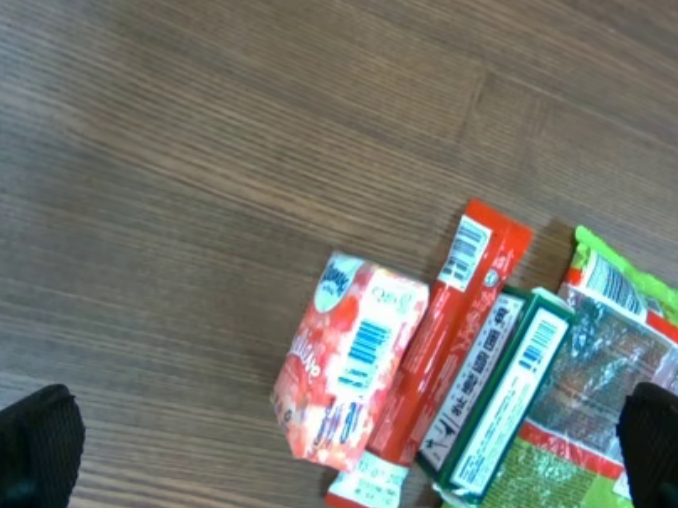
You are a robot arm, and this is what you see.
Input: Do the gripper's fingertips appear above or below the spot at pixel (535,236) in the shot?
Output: below
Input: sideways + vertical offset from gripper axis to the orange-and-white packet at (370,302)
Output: right: 0.006 m, down: 0.037 m
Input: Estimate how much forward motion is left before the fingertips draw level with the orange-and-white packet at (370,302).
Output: about 0.089 m
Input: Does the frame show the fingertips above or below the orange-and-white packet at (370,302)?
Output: below
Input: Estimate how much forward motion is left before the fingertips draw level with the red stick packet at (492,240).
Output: about 0.153 m
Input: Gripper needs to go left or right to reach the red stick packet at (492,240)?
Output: right
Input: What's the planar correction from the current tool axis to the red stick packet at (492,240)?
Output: right: 0.065 m, down: 0.047 m
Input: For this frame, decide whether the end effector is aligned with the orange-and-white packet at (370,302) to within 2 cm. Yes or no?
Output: no
